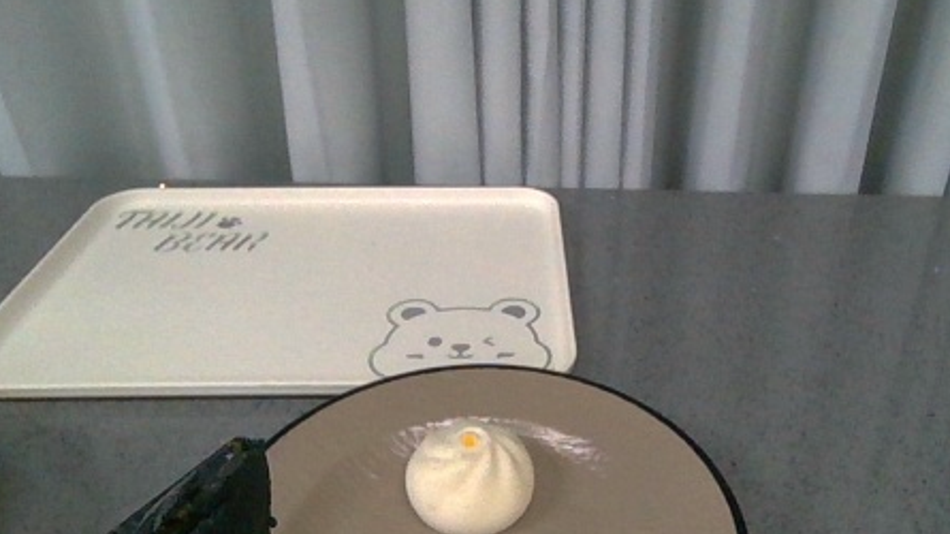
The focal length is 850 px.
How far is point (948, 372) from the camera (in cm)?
52.5
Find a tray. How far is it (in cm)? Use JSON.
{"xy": [304, 291], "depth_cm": 60.0}
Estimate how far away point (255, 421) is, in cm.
47.7
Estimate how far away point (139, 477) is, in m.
0.437
